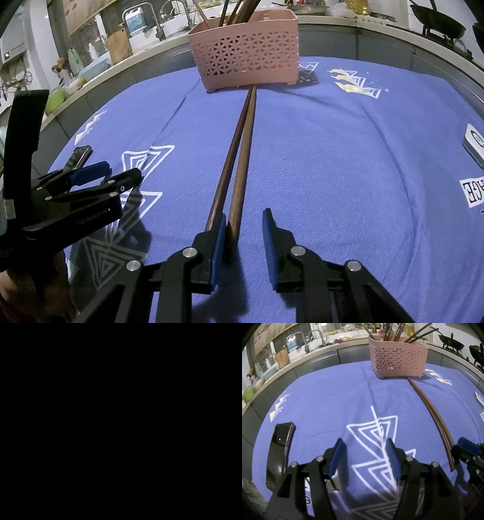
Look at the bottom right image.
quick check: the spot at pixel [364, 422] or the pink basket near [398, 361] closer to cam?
The spot at pixel [364, 422] is nearer.
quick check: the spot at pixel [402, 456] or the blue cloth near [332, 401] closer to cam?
The spot at pixel [402, 456] is nearer.
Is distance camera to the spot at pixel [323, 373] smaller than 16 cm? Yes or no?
no
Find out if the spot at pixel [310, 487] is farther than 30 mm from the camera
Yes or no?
yes
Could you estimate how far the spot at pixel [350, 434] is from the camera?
It's about 13.5 cm away.
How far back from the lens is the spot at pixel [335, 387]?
The depth is 22.6 cm.
